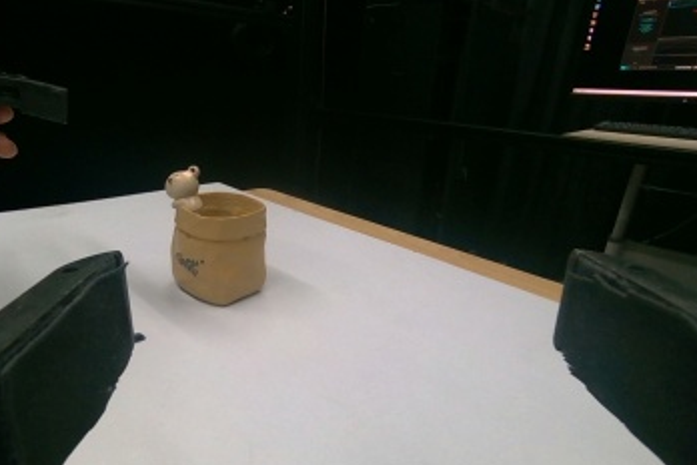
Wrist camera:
Operator: At what distance from the camera does the pot at <219, 245> appear, in millimeters? Number only.
Robot: 340
Operator: Quick check: how far is the lit monitor at <673, 31> from the pot at <219, 245>, in millimeters? Number only.
Robot: 1561
Operator: Camera-to-lit monitor at <673, 31> range, in millimeters? Number only.
Robot: 1239
